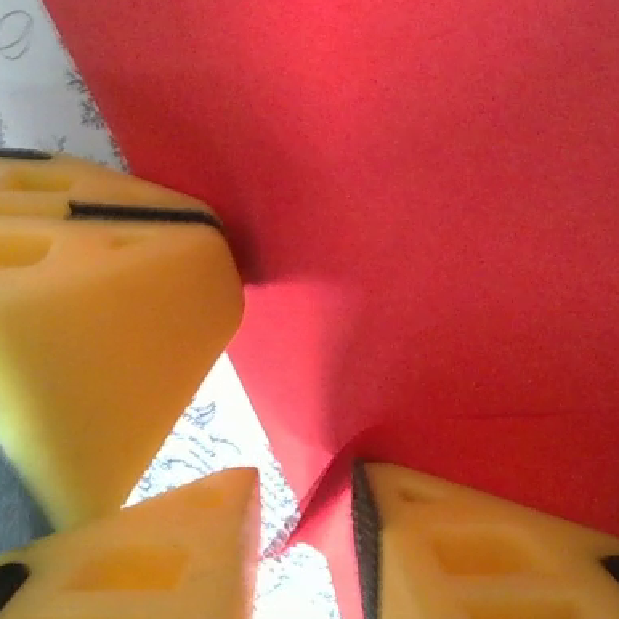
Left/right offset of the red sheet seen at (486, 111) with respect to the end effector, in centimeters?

Right 1.6 centimeters

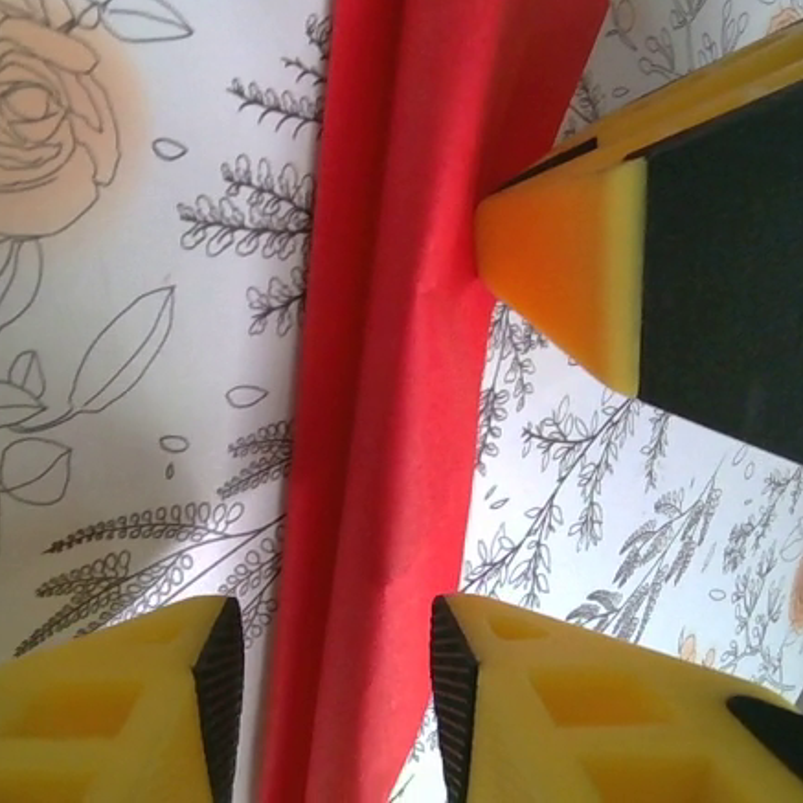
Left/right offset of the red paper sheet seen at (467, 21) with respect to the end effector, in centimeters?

Right 2.1 centimeters

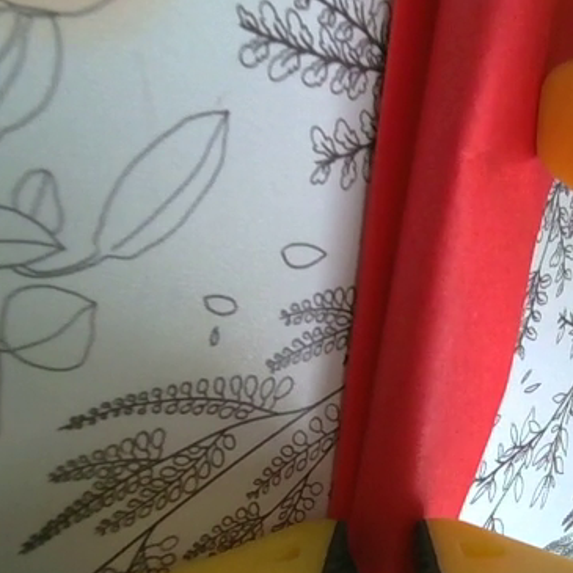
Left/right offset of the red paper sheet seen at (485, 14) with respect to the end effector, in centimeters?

Right 1.4 centimeters

